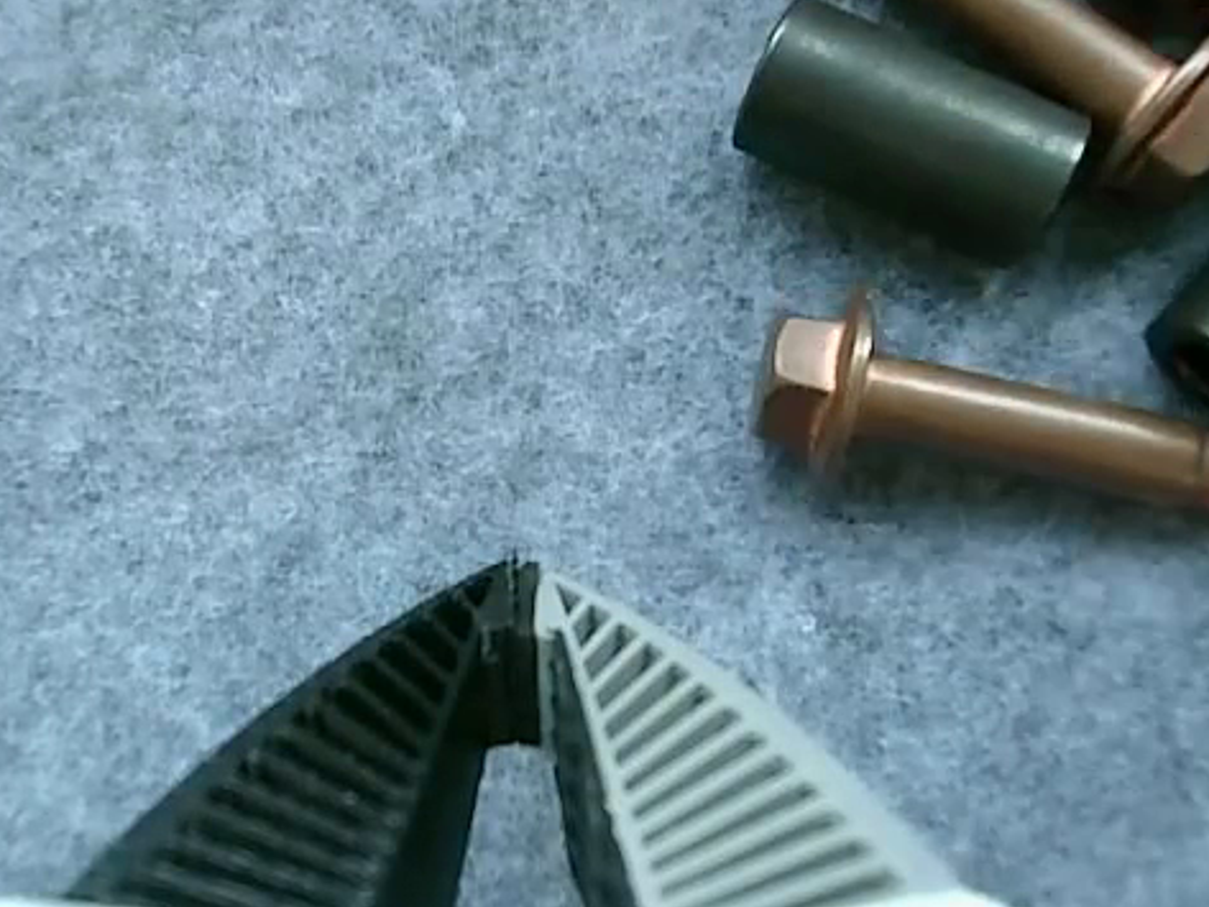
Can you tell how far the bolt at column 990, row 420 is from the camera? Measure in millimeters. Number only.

159

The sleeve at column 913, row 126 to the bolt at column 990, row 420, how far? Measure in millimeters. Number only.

41

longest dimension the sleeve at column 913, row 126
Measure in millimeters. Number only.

45

